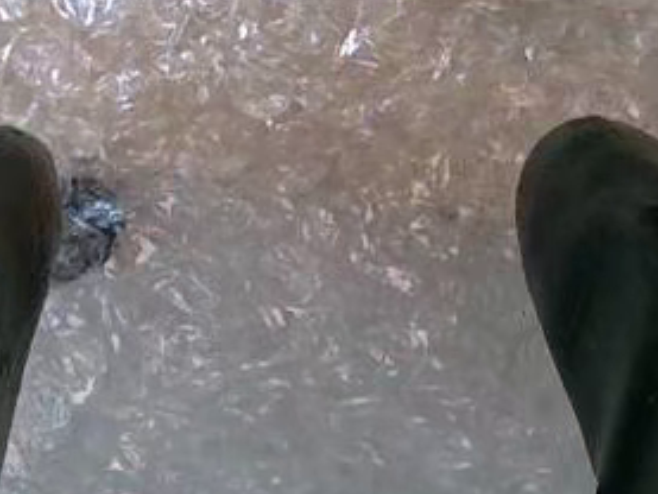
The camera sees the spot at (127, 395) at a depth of 16.1 cm.
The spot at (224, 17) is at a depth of 12.9 cm.
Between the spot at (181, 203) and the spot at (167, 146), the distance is 0.9 cm.
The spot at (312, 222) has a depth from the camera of 13.9 cm.
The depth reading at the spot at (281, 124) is 13.3 cm.
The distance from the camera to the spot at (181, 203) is 14.2 cm.
